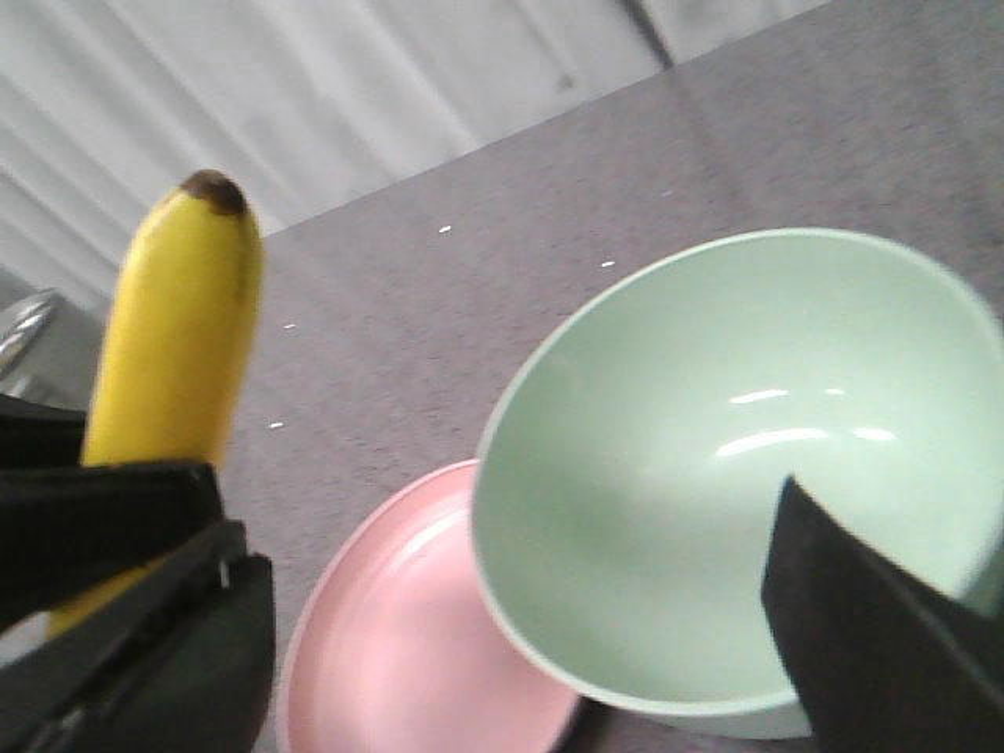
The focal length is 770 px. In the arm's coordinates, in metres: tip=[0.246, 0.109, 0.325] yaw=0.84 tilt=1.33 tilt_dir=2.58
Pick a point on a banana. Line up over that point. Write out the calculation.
Banana: at (179, 333)
Where the gripper would land: below the image
Gap right in the image ≈ -0.068 m
Gap up in the image ≈ 0.073 m
Image right, in the arm's axes = (cos(yaw), sin(yaw)) = (cos(0.84), sin(0.84)) = (0.667, 0.745)
Image up, in the arm's axes = (-sin(yaw), cos(yaw)) = (-0.745, 0.667)
Move = gap right × image right + gap up × image up = -0.068 × (0.667, 0.745) + 0.073 × (-0.745, 0.667) = (-0.100, -0.002) m
Goal = tip + move = (0.246, 0.109) + (-0.100, -0.002) = (0.146, 0.107) m
Length of the move = √((-0.100)² + (-0.002)²) = 0.100 m
Lined up already (within 0.02 m)? 0.100 ≥ 0.02, so no
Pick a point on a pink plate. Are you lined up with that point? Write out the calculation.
Pink plate: at (402, 665)
Where the gripper would land: below the image
Gap right in the image ≈ -0.205 m
Gap up in the image ≈ 0.156 m
Image right, in the arm's axes = (cos(yaw), sin(yaw)) = (cos(0.84), sin(0.84)) = (0.667, 0.745)
Image up, in the arm's axes = (-sin(yaw), cos(yaw)) = (-0.745, 0.667)
Move = gap right × image right + gap up × image up = -0.205 × (0.667, 0.745) + 0.156 × (-0.745, 0.667) = (-0.253, -0.049) m
Goal = tip + move = (0.246, 0.109) + (-0.253, -0.049) = (-0.007, 0.060) m
Length of the move = √((-0.253)² + (-0.049)²) = 0.258 m
Lined up (within 0.02 m)? 0.258 ≥ 0.02, so no
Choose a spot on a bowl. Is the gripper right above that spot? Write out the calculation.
Bowl: at (824, 356)
Where the gripper would land: below the image
Gap right in the image ≈ 0.053 m
Gap up in the image ≈ 0.195 m
Image right, in the arm's axes = (cos(yaw), sin(yaw)) = (cos(0.84), sin(0.84)) = (0.667, 0.745)
Image up, in the arm's axes = (-sin(yaw), cos(yaw)) = (-0.745, 0.667)
Move = gap right × image right + gap up × image up = 0.053 × (0.667, 0.745) + 0.195 × (-0.745, 0.667) = (-0.110, 0.170) m
Goal = tip + move = (0.246, 0.109) + (-0.110, 0.170) = (0.136, 0.279) m
Length of the move = √((-0.110)² + 0.170²) = 0.202 m
Lined up (within 0.02 m)? 0.202 ≥ 0.02, so no
